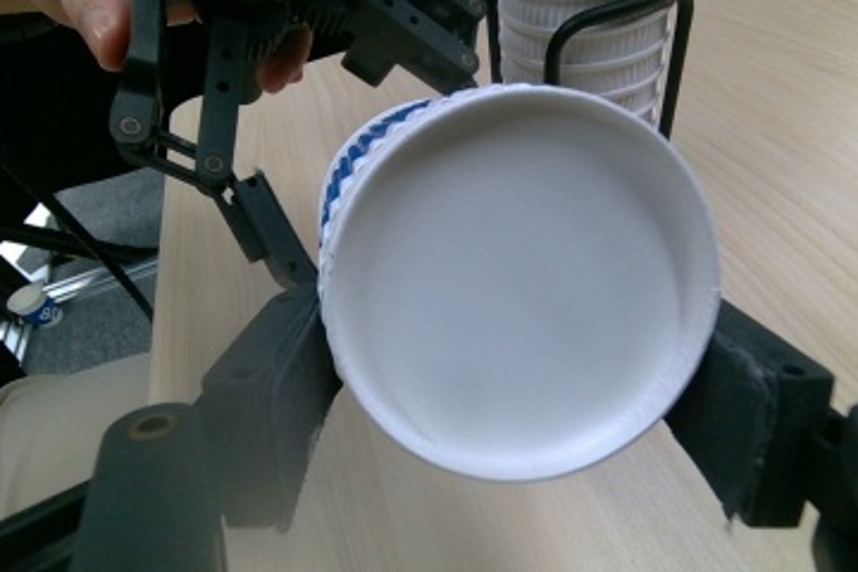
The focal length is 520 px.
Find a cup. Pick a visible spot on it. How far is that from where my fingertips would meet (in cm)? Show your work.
Where the fingertips would meet: at (483, 315), depth ≈ 11.2 cm
Cup: at (34, 306), depth ≈ 125.1 cm
Ahead = object depth - fingertip depth = 125.1 - 11.2 = 113.9 cm
Right of the fingertips ≈ -100.2 cm
Down from the fingertips ≈ 4.5 cm
Straight-line distance = √(ahead² + right² + down²) = √(113.9² + (-100.2)² + 4.5²) = 151.8 cm
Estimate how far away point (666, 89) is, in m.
0.247
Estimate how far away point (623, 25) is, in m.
0.210
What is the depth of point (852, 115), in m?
0.335
